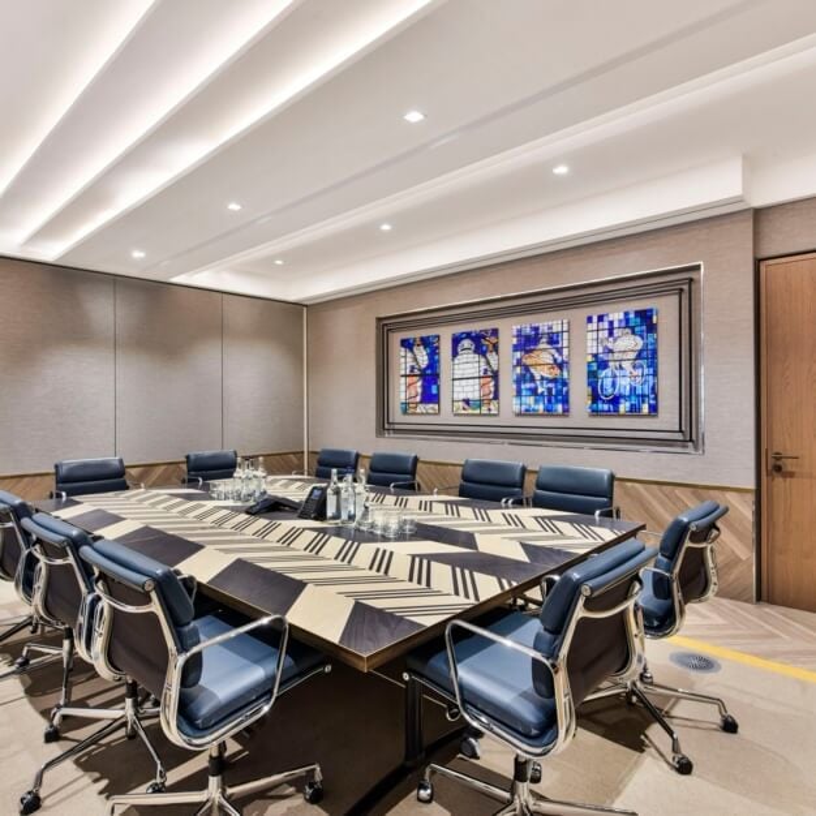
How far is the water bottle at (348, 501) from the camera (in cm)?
298.6
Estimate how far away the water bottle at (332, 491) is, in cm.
304.9
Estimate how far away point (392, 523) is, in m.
2.758
